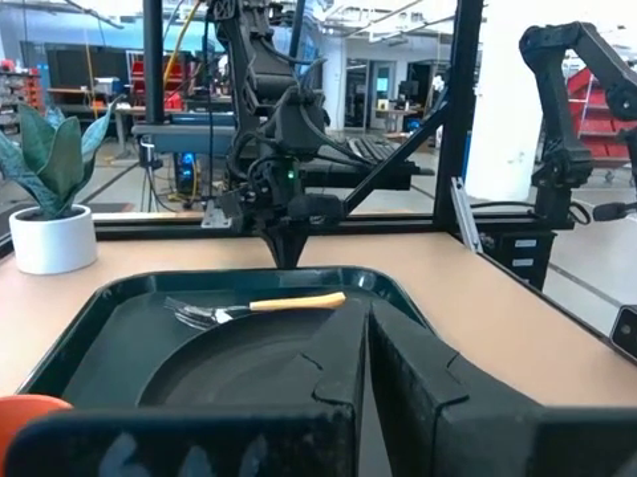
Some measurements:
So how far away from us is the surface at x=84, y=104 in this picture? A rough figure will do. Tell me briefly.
Relative to the camera, the surface at x=84, y=104 sits at a depth of 14 ft.
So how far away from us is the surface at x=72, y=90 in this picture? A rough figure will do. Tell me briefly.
Relative to the camera, the surface at x=72, y=90 sits at a depth of 14 ft.
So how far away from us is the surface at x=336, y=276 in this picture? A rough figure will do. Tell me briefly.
Relative to the camera, the surface at x=336, y=276 sits at a depth of 2 ft.
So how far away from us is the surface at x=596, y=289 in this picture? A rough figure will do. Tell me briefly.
Relative to the camera, the surface at x=596, y=289 sits at a depth of 8 ft.
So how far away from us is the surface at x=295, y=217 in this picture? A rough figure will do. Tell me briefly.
Relative to the camera, the surface at x=295, y=217 sits at a depth of 2 ft.
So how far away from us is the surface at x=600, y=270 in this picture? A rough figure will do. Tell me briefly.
Relative to the camera, the surface at x=600, y=270 sits at a depth of 9 ft.
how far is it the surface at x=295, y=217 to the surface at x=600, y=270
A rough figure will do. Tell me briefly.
Going straight from the surface at x=295, y=217 to the surface at x=600, y=270 covers 9 ft.
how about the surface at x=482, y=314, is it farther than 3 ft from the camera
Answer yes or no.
no
